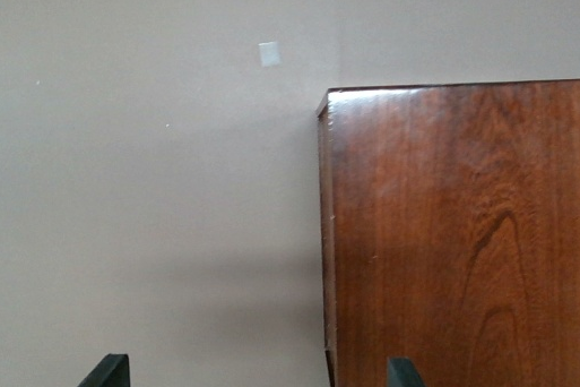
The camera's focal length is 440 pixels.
If the gripper moves 400mm in the direction it points, is it still short of the block, or not? Answer yes or no.

no

In this wrist-cam shot, is the block on the left or the right side of the fingers?

right

